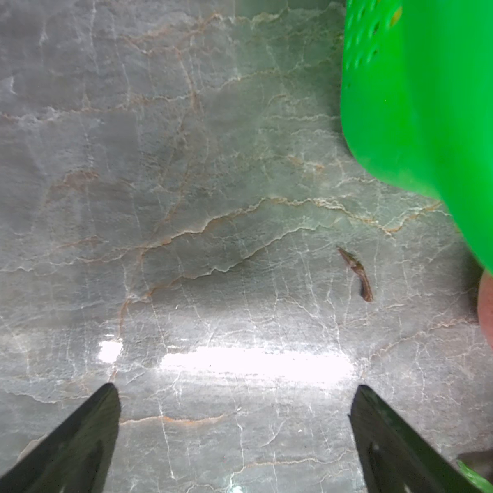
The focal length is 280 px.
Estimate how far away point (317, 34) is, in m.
0.12
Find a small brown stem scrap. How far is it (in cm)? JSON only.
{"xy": [355, 264], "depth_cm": 14.0}
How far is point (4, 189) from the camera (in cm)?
11.6
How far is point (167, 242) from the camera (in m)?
0.13
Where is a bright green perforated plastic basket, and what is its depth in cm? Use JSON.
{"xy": [481, 117], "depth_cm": 4.1}
